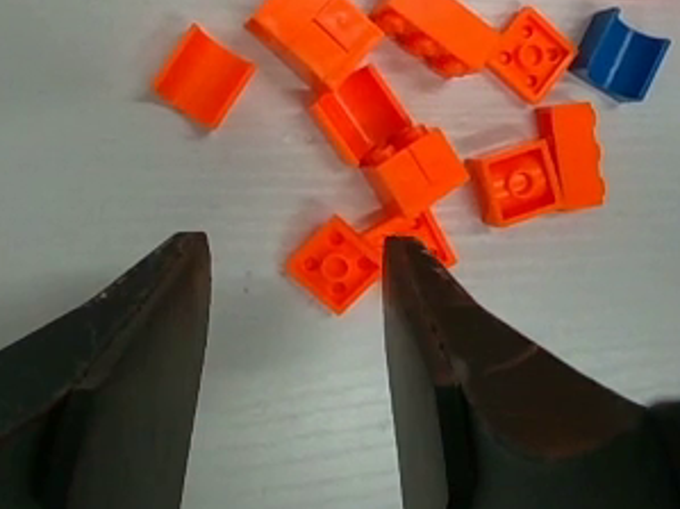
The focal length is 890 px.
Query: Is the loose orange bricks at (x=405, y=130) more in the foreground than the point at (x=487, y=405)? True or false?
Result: False
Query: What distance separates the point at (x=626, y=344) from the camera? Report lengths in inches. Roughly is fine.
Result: 8 inches
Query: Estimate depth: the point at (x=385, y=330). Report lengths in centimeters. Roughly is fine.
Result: 19 centimeters
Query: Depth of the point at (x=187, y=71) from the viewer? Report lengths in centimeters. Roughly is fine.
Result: 18 centimeters
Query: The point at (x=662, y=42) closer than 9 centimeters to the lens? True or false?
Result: False
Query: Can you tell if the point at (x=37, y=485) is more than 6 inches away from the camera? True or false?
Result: False
